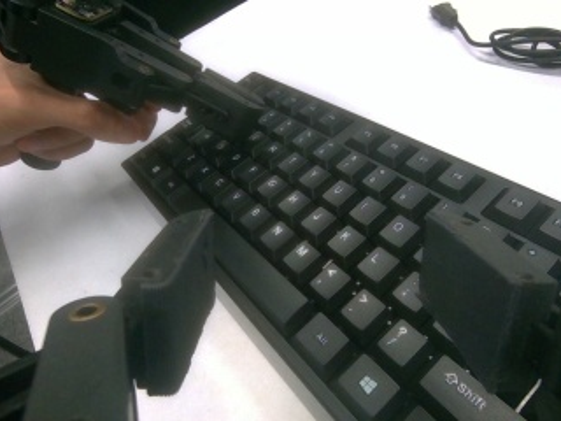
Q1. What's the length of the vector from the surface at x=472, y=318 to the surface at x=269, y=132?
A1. 7.5in

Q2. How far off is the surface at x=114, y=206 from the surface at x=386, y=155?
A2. 7.4in

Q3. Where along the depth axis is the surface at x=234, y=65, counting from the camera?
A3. 14.5in

